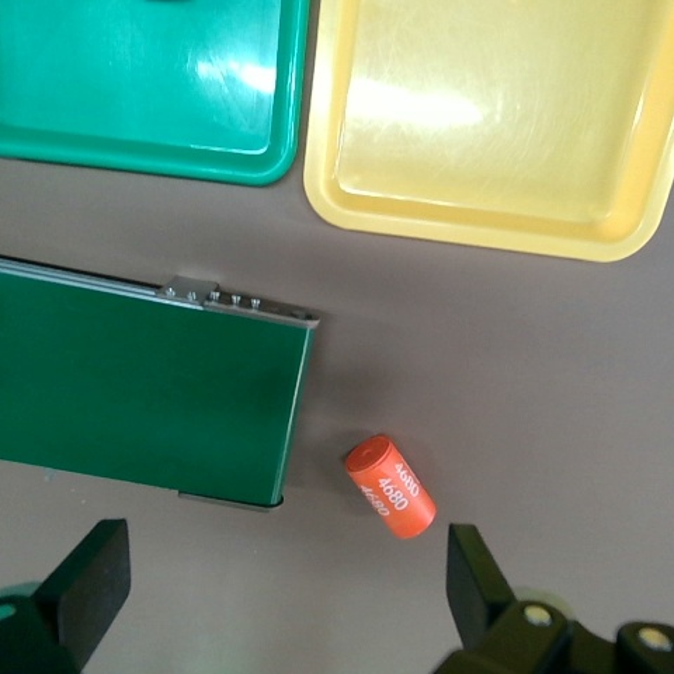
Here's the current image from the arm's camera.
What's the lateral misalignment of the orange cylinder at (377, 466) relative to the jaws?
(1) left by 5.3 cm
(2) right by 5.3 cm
2
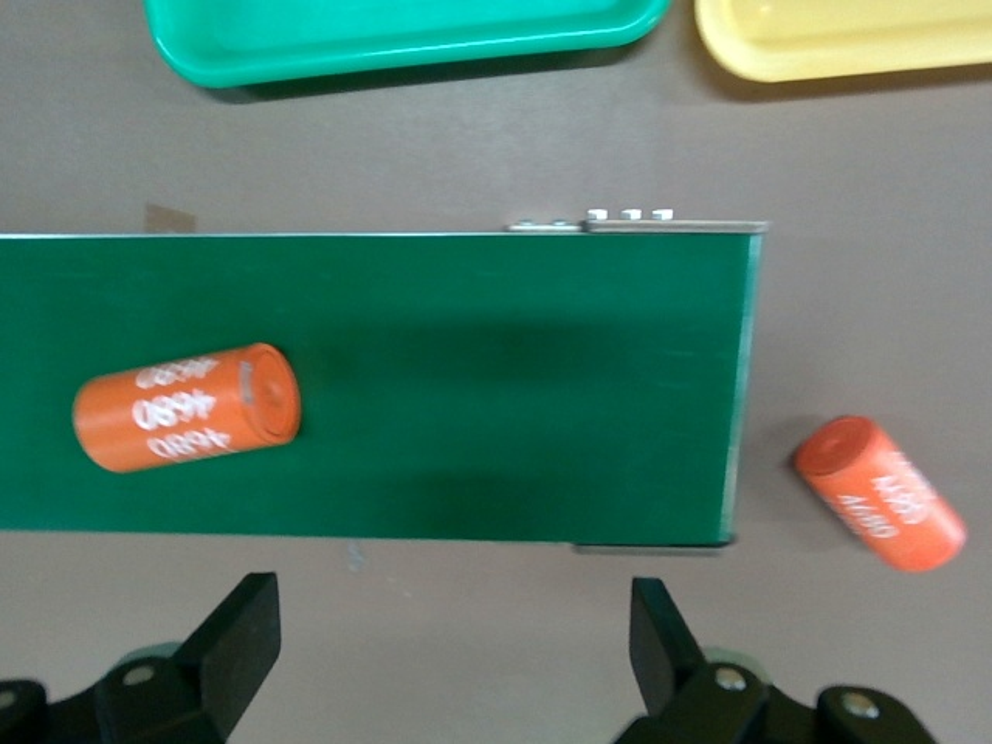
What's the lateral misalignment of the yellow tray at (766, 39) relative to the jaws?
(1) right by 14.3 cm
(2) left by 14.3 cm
1
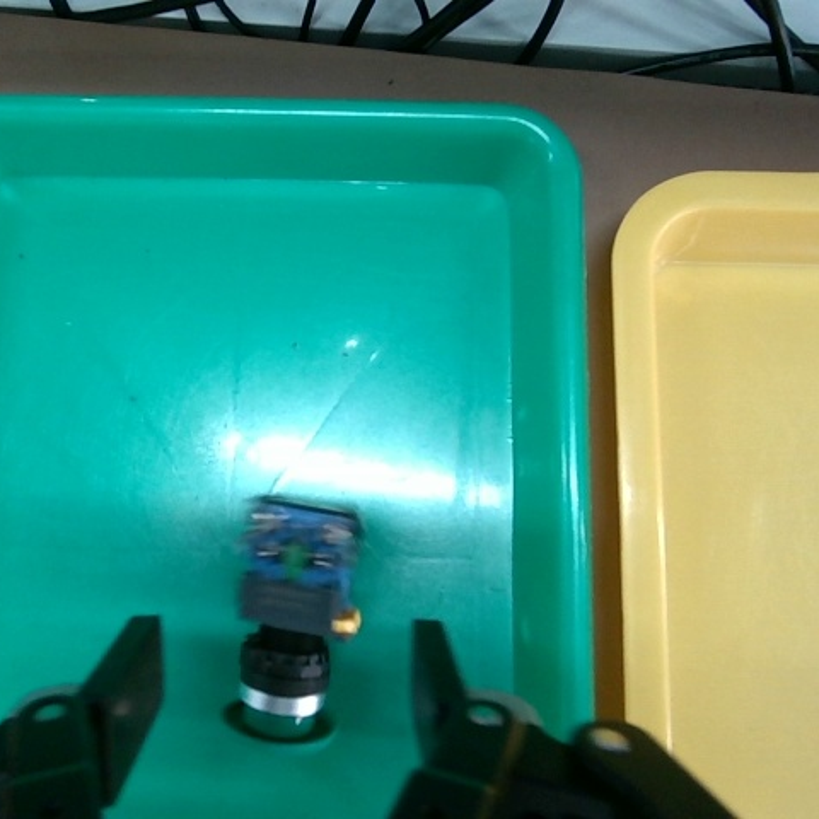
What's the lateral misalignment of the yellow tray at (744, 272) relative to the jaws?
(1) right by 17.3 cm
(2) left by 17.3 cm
1
